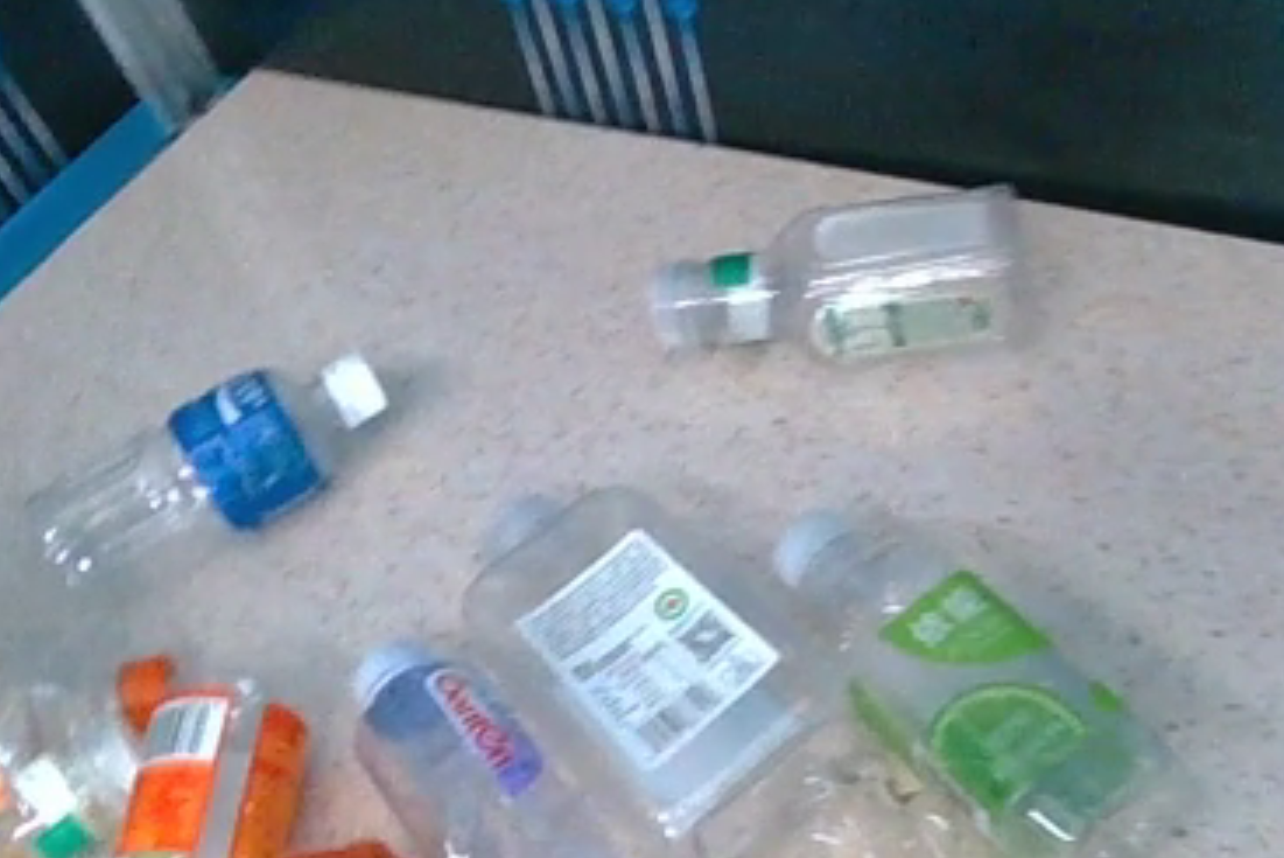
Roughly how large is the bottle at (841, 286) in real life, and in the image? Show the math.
Actual size ≈ 15.6 cm
Edge pixels: (656, 313), (1016, 261)
Size in the image = √((1016 − 656)² + (313 − 261)²) = 364 px
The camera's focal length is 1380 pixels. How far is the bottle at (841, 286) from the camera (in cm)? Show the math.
Distance = focal length × actual size / size in the image = 1380 × 15.6 / 364 = 59.1 cm
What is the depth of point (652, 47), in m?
0.728
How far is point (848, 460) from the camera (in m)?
0.582
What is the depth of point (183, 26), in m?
0.935
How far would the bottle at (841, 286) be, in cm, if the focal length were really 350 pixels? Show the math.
Distance = focal length × actual size / size in the image = 350 × 15.6 / 364 = 15.0 cm
